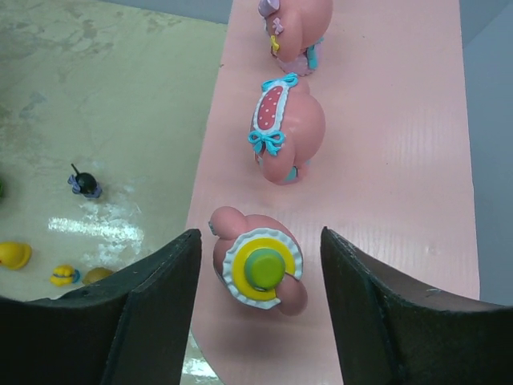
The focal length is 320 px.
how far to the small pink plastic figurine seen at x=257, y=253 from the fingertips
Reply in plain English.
The small pink plastic figurine seen at x=257, y=253 lies roughly 2.0 centimeters from the fingertips.
